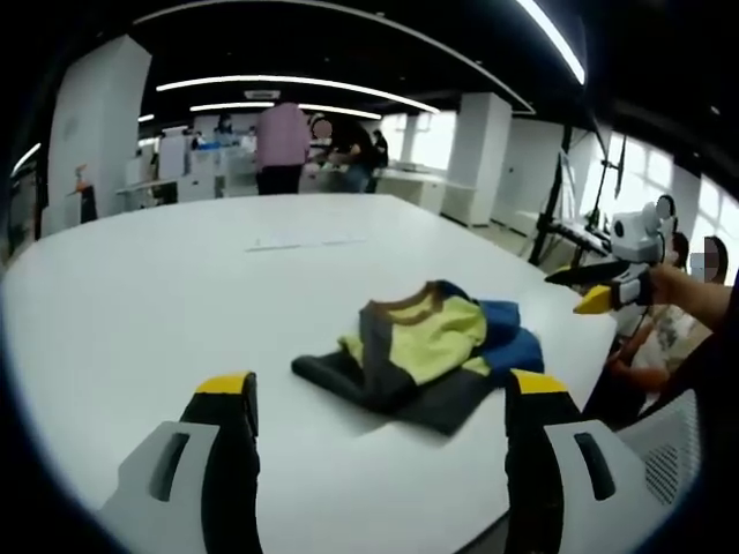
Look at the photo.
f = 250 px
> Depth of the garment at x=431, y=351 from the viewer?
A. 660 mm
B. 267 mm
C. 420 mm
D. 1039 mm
B
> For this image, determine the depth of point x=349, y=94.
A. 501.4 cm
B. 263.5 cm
A
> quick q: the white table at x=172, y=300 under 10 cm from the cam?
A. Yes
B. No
B
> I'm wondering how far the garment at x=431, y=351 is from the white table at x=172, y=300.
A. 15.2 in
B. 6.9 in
A
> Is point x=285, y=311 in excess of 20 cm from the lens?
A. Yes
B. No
A
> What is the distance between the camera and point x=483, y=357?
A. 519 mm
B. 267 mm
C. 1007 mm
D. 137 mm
B
